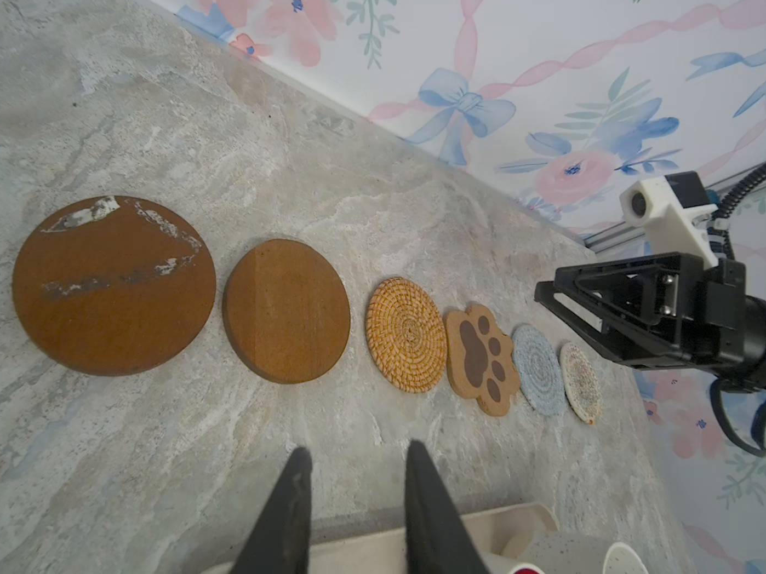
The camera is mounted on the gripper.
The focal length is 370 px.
Prompt: Robot self-check: advance 30cm in gripper direction; still short of the plain brown disc at (114, 269)?
Response: No.

Prompt: Is the plain brown disc at (114, 269) to the gripper's left or to its right?
Response: Left.

Prompt: The paw, left or right of the fingertips, and how much? Measure in cm.
Response: Right by 14.9cm.

